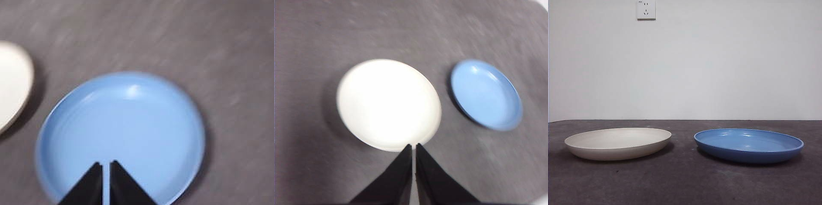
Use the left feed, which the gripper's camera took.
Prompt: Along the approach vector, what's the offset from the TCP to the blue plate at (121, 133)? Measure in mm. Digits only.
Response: 286

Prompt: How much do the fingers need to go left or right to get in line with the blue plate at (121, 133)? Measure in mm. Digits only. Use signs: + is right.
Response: +22

